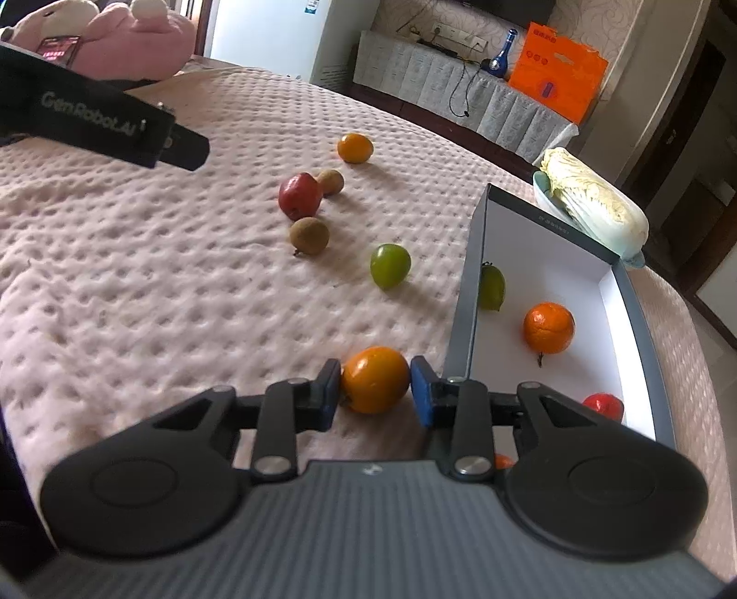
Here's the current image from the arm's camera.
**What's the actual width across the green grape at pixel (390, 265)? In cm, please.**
3.0 centimeters

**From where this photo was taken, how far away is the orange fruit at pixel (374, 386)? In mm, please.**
134 millimeters

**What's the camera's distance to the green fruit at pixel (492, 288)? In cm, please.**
22.9 centimeters

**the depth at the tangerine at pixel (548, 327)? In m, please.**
0.205 meters

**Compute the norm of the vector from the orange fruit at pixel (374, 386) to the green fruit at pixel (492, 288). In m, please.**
0.131 meters

